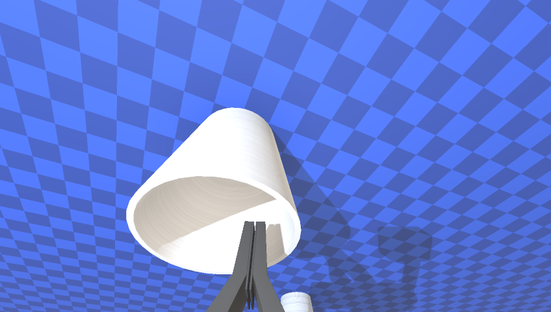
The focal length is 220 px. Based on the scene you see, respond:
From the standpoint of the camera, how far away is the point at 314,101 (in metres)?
0.157

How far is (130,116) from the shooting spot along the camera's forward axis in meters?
0.161

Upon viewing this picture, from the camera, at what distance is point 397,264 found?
294 mm

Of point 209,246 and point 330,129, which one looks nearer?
point 209,246

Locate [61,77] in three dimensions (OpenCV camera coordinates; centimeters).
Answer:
(-13.8, -5.1, 14.4)

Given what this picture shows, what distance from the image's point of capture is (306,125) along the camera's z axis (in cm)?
16.8

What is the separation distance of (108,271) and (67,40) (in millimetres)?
292

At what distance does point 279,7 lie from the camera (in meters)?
0.123

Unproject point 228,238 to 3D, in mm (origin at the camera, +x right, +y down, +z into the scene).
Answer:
(-31, 54, 147)

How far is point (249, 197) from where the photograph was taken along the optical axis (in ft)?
0.549

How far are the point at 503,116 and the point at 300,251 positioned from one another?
227mm

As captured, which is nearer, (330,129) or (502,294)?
(330,129)

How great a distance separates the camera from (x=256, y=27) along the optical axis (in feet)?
0.423

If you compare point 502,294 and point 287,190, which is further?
point 502,294

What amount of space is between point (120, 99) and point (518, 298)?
61.1 cm

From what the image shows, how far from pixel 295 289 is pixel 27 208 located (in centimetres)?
33.1

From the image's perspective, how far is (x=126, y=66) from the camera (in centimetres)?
14.1

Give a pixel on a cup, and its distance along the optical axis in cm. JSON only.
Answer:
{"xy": [216, 205], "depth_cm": 16.1}
